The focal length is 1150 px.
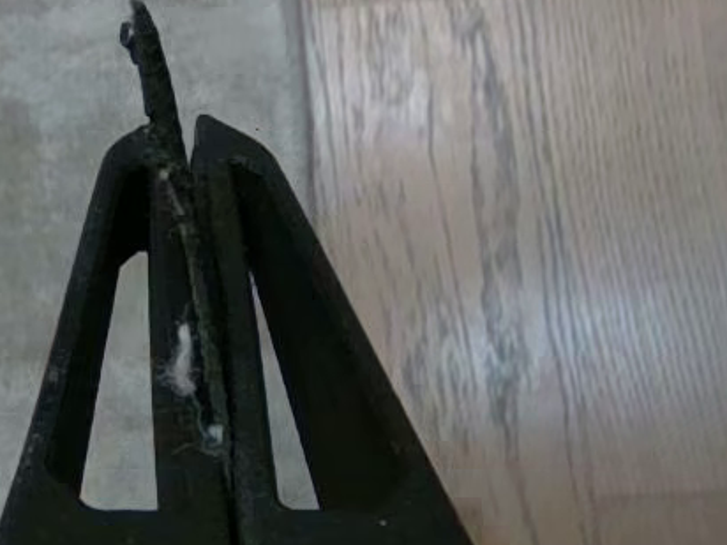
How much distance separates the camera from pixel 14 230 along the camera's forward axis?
0.624 metres

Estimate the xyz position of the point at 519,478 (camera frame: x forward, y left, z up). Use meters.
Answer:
(0.674, -0.080, -0.113)

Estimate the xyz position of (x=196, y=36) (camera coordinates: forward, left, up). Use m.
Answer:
(0.658, 0.098, 0.138)

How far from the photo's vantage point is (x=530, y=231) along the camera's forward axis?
0.692 meters

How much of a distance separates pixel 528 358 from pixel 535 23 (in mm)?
197

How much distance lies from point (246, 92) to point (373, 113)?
76mm

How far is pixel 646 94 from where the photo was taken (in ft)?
2.348

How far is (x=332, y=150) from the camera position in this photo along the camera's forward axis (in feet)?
2.216

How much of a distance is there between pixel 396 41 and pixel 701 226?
202mm

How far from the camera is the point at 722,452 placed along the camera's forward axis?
69.9cm

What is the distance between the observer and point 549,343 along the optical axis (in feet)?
2.253

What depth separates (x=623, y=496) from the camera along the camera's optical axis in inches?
26.96

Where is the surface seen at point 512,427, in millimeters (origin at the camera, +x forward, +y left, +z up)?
(677, -77, -86)

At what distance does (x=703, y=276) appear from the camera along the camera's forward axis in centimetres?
70.8

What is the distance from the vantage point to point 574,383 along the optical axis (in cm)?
68.7
